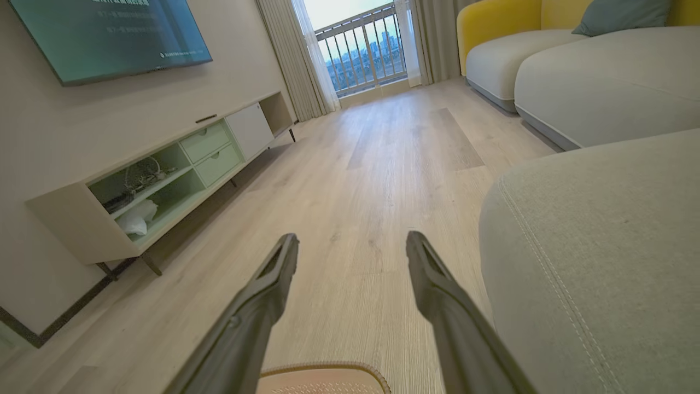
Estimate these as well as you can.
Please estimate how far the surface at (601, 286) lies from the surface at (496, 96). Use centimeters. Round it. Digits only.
174
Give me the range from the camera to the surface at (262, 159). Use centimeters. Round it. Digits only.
254
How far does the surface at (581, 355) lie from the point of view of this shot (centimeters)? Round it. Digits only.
21
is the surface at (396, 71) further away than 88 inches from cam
yep
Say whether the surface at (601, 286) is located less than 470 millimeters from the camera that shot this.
yep
